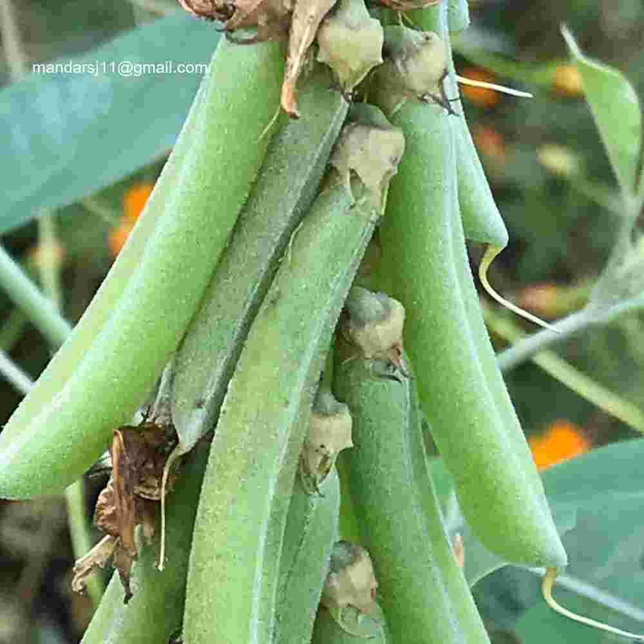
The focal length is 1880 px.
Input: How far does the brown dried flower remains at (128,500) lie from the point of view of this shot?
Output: About 151 mm
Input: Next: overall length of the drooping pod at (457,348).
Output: About 38 mm
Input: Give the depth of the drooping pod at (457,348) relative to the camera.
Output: About 152 mm
